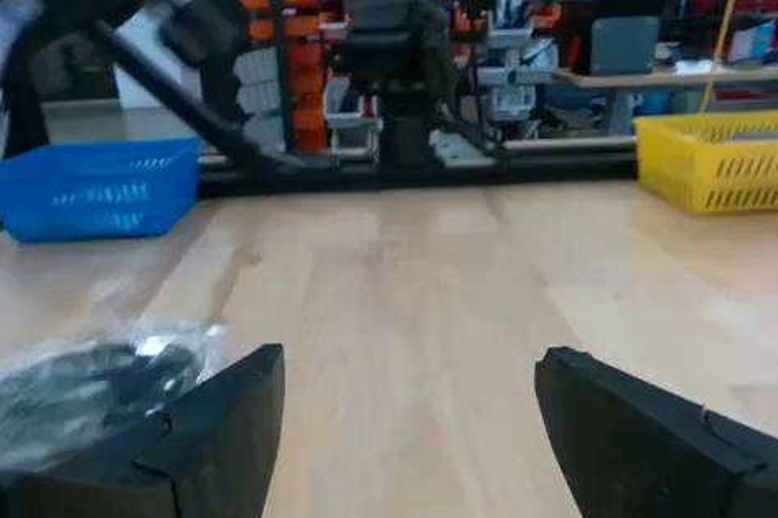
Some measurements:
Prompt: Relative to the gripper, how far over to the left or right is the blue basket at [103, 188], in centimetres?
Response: 20.0 cm to the left.

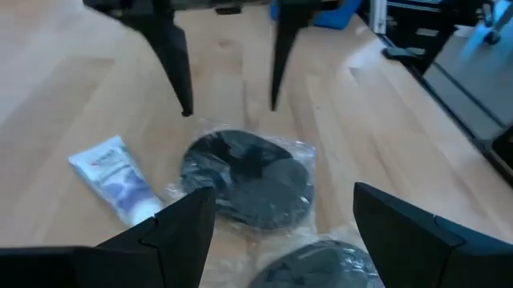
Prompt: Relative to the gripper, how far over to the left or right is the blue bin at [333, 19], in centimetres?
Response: 11.4 cm to the right.

